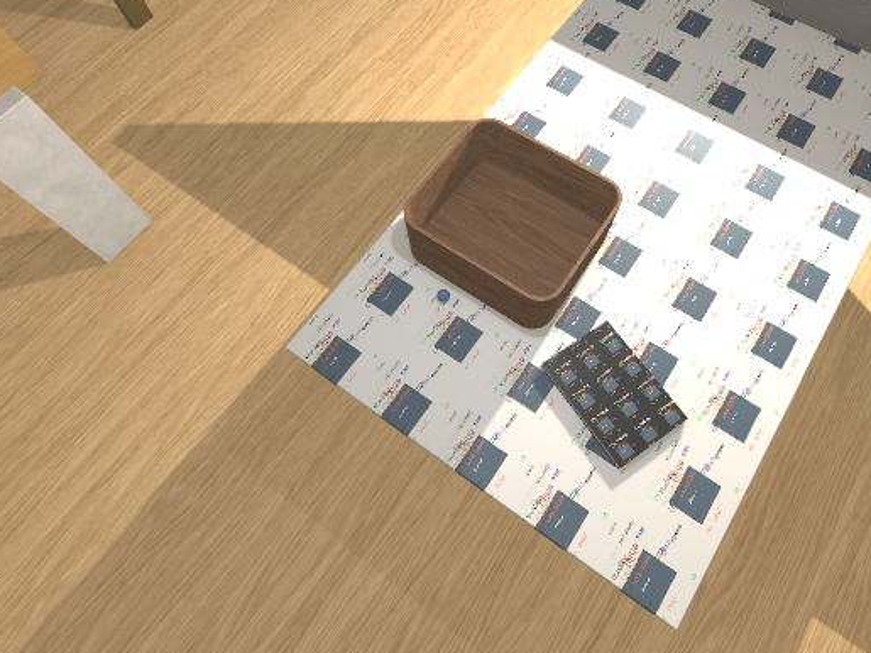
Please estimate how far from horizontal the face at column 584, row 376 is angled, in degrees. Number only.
0

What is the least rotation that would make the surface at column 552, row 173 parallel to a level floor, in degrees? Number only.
90

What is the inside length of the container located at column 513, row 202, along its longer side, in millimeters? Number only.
325

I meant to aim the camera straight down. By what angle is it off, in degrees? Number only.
21

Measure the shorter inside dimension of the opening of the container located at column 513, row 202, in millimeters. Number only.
286

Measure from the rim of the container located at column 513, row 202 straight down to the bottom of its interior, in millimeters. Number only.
132

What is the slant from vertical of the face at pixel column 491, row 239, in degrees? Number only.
90

